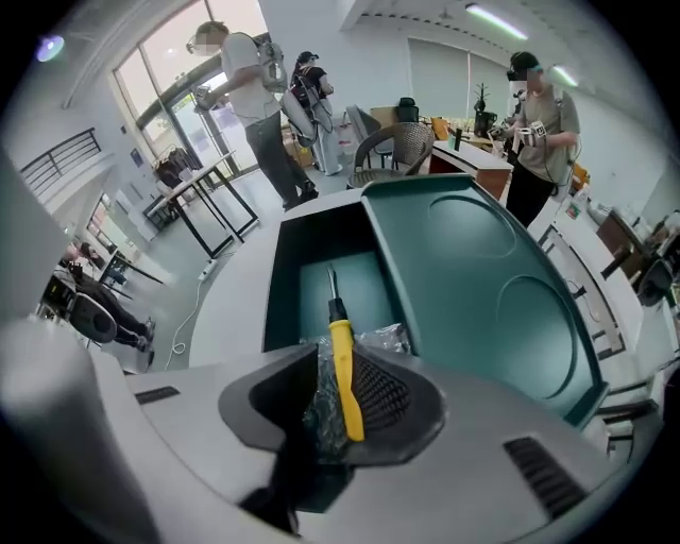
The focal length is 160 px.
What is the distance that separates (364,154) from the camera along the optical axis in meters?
1.004

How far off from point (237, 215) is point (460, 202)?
7.854ft

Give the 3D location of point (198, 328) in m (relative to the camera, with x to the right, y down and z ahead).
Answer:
(-0.208, 0.093, 0.185)

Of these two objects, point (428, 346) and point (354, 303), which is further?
point (354, 303)

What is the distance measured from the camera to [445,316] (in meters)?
0.086

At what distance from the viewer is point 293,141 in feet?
7.365

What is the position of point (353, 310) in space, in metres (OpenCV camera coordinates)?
(0.017, 0.049, 0.174)

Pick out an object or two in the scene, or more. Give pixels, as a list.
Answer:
- open dark-green plastic box [282,291]
- white round counter [230,304]

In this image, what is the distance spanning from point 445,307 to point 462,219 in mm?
90

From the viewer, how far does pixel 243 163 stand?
3062 millimetres

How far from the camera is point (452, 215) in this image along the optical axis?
0.414 ft

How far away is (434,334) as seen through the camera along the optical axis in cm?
8.2

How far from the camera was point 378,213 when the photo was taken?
143 mm

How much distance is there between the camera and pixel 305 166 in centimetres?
258.4

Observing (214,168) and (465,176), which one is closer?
(465,176)

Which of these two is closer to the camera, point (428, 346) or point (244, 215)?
point (428, 346)

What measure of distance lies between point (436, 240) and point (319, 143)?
2373 mm
